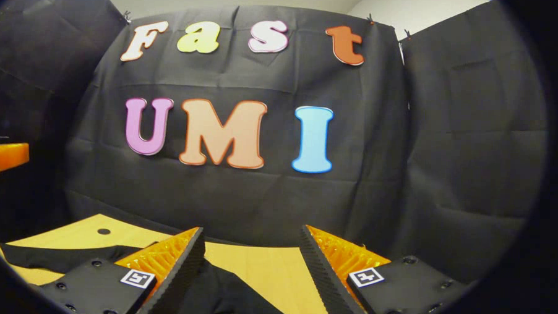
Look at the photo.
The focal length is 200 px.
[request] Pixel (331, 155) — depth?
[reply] About 0.799 metres
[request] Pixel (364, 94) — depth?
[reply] About 0.813 metres
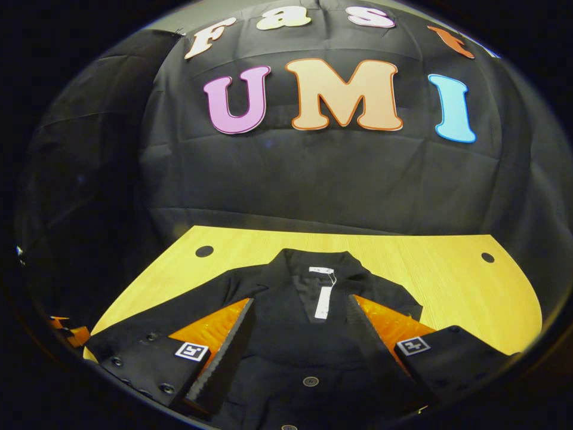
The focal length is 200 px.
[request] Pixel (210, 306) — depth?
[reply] About 0.308 metres
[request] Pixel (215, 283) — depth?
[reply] About 0.370 metres
